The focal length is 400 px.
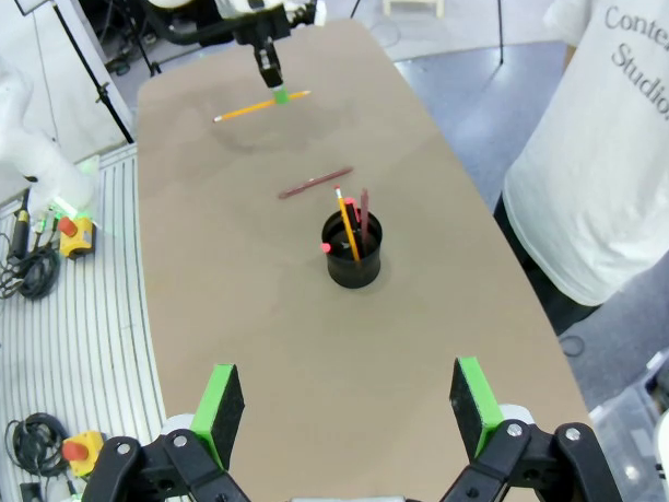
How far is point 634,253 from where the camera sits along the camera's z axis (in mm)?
514

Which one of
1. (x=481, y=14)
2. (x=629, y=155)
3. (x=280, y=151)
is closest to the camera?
(x=629, y=155)

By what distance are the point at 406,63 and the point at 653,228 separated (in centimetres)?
208.4

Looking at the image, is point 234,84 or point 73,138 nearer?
point 234,84

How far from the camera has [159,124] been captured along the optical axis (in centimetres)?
81.2

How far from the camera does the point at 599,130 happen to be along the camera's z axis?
1.535ft

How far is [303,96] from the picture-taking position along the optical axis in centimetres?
80.3

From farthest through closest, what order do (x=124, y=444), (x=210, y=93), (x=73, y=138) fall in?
(x=73, y=138)
(x=210, y=93)
(x=124, y=444)

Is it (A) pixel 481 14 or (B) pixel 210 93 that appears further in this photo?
(A) pixel 481 14

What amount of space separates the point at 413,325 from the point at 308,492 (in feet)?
0.93

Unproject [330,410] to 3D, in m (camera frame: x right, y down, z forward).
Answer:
(-0.006, 0.222, 0.524)

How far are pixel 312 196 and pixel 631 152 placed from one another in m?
0.52

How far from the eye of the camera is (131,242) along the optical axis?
2.737ft

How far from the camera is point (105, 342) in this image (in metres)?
0.73

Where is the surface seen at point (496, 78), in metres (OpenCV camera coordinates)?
(0.985, -1.058, 2.134)

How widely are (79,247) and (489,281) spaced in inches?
34.10

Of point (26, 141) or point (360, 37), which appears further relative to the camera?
point (360, 37)

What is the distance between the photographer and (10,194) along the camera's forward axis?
45.12 inches

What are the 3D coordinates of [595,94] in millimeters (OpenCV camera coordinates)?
(374, -227, 455)

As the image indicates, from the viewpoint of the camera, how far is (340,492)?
470 millimetres

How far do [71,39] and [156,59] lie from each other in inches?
71.54

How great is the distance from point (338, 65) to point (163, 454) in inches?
35.26

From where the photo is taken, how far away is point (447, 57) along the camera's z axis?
2.25 meters
